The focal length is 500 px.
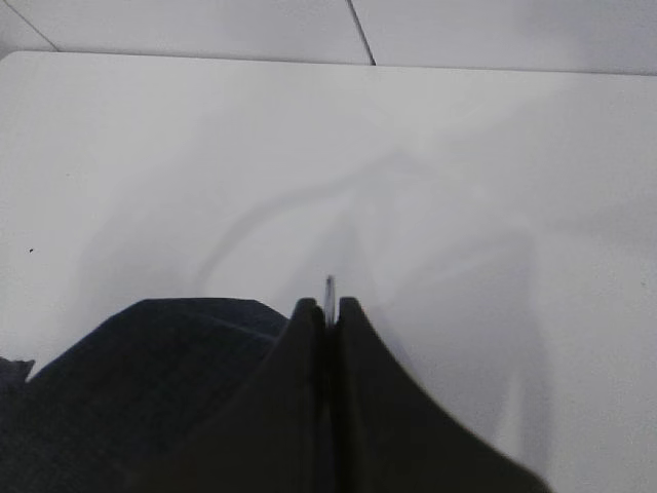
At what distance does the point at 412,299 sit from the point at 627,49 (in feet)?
0.66

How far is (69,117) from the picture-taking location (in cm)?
51.7

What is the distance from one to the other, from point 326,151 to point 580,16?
7.25 inches

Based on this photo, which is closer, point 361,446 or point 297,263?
point 361,446

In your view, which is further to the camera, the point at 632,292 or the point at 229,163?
the point at 229,163

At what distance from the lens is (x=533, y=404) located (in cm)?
26.2

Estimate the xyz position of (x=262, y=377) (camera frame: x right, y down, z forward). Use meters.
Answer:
(-0.011, 0.025, 0.084)

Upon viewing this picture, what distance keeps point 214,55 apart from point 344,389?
17.60 inches

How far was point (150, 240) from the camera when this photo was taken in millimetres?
404

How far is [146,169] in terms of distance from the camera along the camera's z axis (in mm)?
443

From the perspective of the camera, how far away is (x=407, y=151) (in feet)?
1.17

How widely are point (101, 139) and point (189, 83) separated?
101 millimetres

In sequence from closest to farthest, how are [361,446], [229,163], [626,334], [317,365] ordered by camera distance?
[361,446]
[317,365]
[626,334]
[229,163]

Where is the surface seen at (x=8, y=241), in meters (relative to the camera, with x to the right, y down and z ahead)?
(-0.292, 0.013, 0.460)

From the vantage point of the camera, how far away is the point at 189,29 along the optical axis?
449 millimetres

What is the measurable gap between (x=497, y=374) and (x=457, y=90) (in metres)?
0.20

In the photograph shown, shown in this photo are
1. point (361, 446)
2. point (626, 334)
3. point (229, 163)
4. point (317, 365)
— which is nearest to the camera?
point (361, 446)

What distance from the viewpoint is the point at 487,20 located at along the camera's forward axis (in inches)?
12.83

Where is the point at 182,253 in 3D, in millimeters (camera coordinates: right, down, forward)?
(-114, 20, 387)

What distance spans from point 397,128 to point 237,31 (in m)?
0.17

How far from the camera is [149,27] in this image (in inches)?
18.39

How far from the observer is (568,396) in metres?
0.26
